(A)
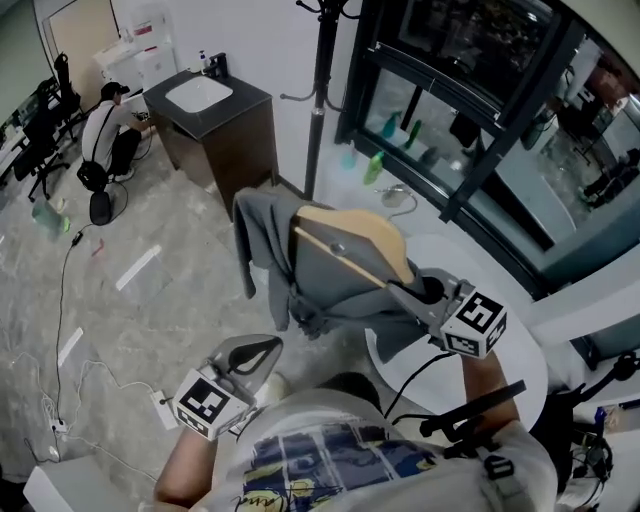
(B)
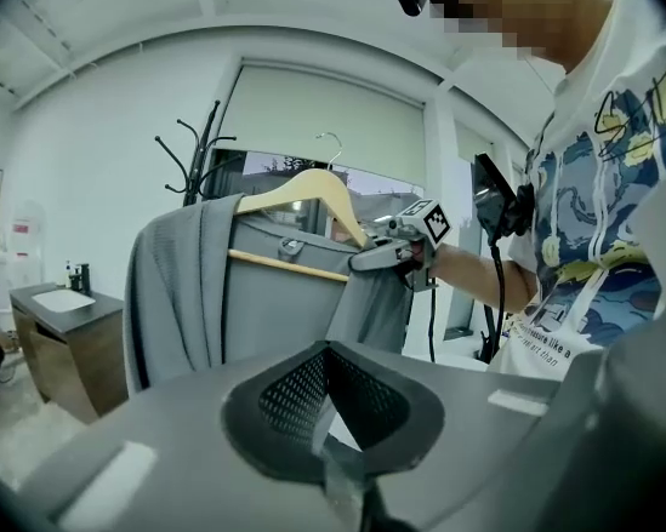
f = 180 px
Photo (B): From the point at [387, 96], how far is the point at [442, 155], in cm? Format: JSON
{"value_cm": 63.0}

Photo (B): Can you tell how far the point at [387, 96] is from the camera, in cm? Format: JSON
{"value_cm": 104.8}

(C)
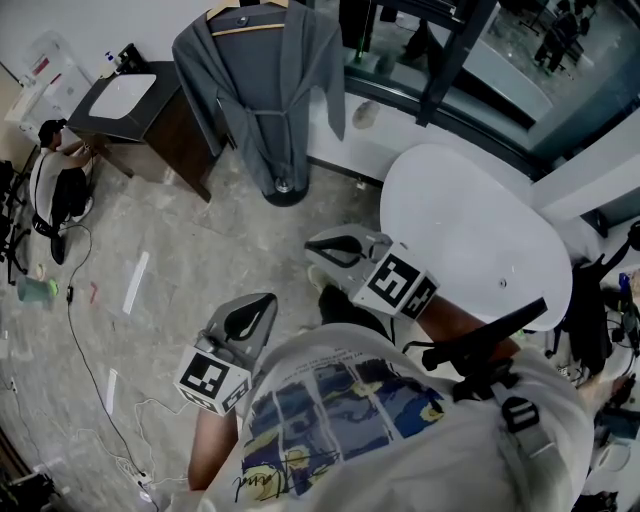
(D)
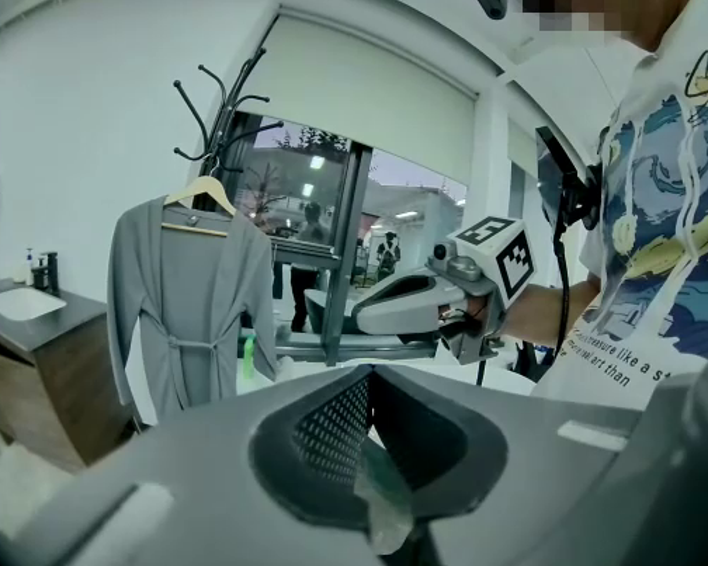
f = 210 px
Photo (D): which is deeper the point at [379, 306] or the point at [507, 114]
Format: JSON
{"value": "point at [507, 114]"}

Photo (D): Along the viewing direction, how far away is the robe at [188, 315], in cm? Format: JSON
{"value_cm": 53.5}

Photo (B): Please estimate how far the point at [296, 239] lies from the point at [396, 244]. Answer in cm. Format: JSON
{"value_cm": 16.1}

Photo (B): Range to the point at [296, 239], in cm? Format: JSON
{"value_cm": 27.2}

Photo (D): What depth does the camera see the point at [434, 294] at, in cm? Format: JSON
{"value_cm": 18.8}

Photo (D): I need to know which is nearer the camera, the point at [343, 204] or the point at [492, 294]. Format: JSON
{"value": "point at [492, 294]"}

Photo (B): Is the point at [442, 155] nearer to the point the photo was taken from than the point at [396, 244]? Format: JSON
{"value": false}

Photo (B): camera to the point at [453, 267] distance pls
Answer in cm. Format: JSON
{"value_cm": 31.9}

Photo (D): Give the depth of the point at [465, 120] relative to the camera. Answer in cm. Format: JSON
{"value_cm": 109.1}

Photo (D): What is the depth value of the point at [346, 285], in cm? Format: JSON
{"value_cm": 114.0}

